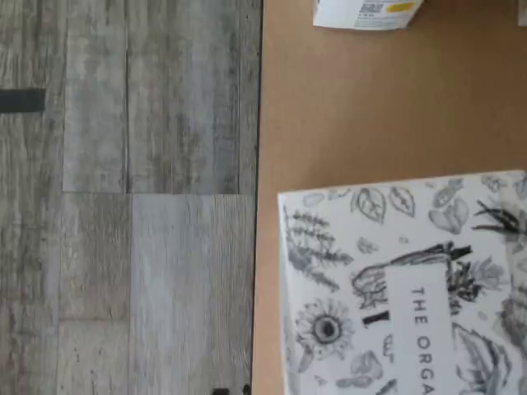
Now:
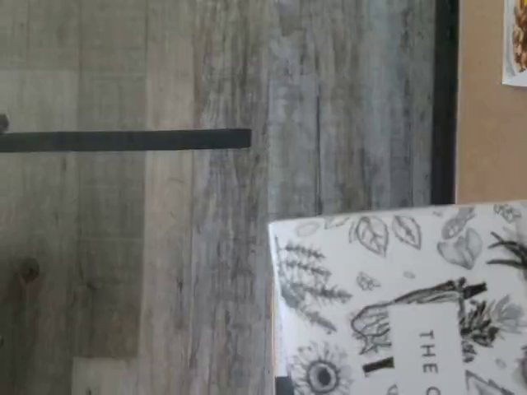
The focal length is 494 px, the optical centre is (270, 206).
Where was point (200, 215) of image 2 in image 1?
out of view
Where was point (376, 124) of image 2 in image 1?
[197, 85]
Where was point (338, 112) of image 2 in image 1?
[151, 69]
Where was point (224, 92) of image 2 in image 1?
[13, 44]
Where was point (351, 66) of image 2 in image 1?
[166, 14]
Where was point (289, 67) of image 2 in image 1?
[92, 13]
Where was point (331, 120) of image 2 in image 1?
[143, 79]
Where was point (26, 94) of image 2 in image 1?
out of view
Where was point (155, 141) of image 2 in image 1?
out of view
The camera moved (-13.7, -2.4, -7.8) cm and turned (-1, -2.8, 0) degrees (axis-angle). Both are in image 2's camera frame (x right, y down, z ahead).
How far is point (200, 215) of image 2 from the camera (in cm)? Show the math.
Same point in image 1: out of view, so can't triangulate
Depth by eye ≈ 47.0 cm
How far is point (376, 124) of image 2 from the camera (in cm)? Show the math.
Same point in image 1: (197, 85)
Lens distortion: small
Corrected for the turn = (197, 85) rotated by (1, 2.8, 0) degrees = (221, 77)
Parallax in x = 221 - 376 = -155 px
Pixels from centre = 221 - 270 = -49 px
Depth = (focal length × move right - pixels from centre × move ahead) / parallax = (494 × (-13.7) - (-49) × (-7.8)) / (-155) = (-6767.8 - 382.2) / (-155) = -7150 / (-155) = 46.1 cm
